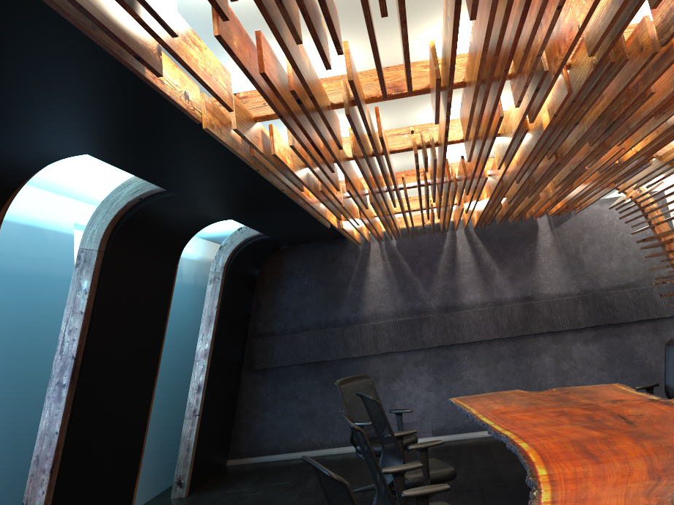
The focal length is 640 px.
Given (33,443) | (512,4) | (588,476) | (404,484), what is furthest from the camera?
(33,443)

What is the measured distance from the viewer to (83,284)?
5363 millimetres

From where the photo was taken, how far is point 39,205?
6667 millimetres

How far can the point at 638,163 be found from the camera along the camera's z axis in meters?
6.15

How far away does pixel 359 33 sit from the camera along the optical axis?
3.90m

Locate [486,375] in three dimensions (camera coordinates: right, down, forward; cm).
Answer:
(215, 174, 966)

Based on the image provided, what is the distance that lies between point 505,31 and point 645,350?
802 cm

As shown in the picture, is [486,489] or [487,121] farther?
[486,489]

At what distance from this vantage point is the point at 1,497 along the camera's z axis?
581 cm

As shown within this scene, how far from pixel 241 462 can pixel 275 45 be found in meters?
7.57

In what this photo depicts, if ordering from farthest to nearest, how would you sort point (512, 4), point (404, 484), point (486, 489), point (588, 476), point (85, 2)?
point (486, 489)
point (404, 484)
point (588, 476)
point (512, 4)
point (85, 2)

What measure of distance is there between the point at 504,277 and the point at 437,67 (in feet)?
23.2

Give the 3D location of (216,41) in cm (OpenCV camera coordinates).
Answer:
(-73, -128, 376)

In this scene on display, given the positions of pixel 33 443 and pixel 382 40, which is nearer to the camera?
pixel 382 40

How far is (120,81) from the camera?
2929 mm

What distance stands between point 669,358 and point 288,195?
432 cm

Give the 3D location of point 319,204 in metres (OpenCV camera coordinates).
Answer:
(-0.18, -0.49, 6.62)

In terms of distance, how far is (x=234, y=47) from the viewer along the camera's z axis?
2487mm

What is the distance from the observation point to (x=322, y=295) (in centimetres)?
1009

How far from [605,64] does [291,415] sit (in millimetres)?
7835

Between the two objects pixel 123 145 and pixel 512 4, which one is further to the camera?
pixel 123 145

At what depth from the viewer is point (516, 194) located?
6.98 metres

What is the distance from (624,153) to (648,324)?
4.72m
